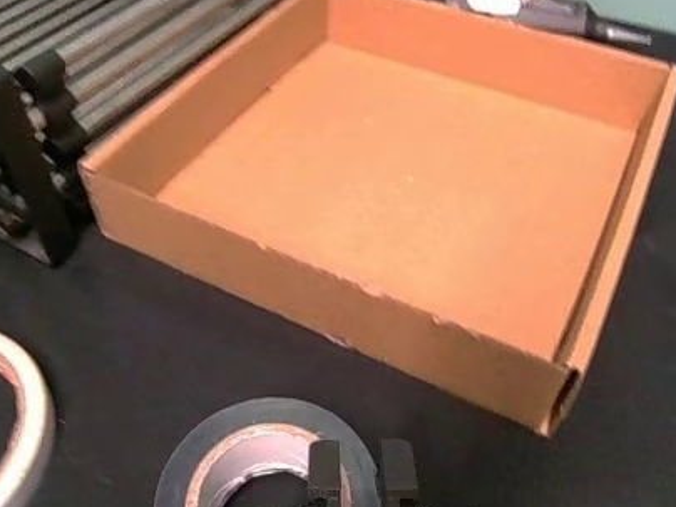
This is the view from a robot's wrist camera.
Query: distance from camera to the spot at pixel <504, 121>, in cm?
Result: Its depth is about 34.9 centimetres.
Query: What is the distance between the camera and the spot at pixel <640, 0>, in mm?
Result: I'd say 419 millimetres.
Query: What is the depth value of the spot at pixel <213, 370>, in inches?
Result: That's 9.5 inches.
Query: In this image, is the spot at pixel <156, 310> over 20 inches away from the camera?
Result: No
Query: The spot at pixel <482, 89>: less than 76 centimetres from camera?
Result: Yes
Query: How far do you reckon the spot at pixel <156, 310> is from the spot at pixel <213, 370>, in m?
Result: Looks like 0.038 metres.
